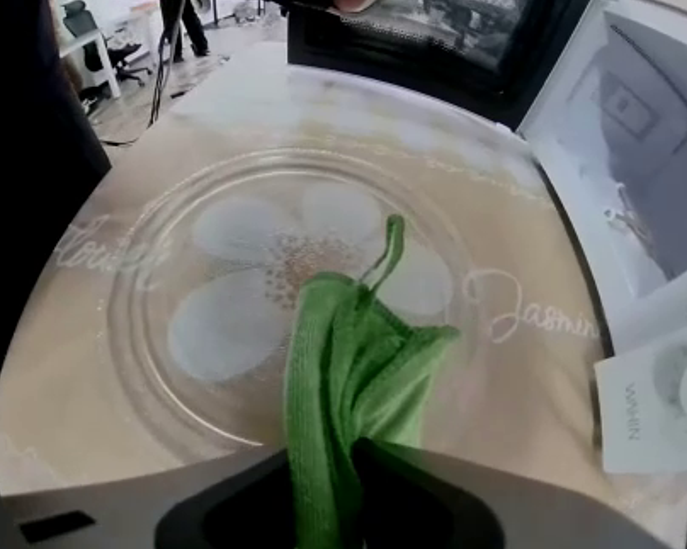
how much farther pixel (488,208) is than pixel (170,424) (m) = 0.128
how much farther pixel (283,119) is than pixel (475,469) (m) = 0.197
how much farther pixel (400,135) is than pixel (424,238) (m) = 0.085
